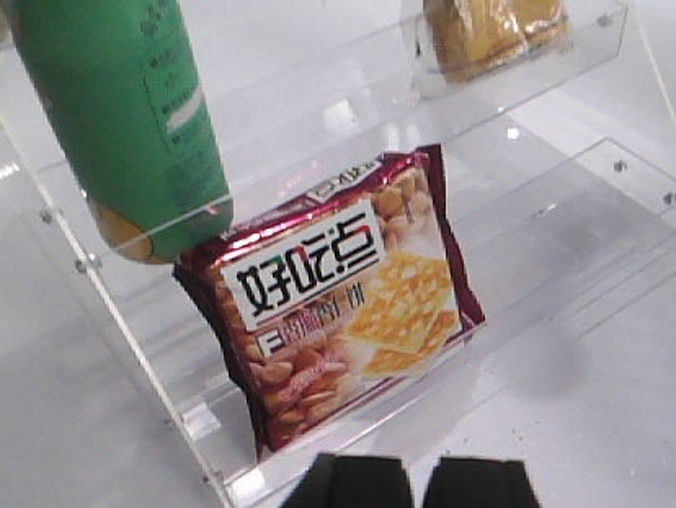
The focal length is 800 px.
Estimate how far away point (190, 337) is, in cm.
49.3
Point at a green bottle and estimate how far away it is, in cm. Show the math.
Pixel: (102, 41)
Edge pixels: (53, 129), (202, 90)
Size in pixels = sqrt((202 - 53)**2 + (129 - 90)**2) = 154 px
Physical size ~ 6.3 cm
Depth = focal length * physical size / size in pixels = 800 * 6.3 / 154 = 32.7 cm
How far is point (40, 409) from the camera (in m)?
0.46
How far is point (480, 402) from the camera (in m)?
0.46
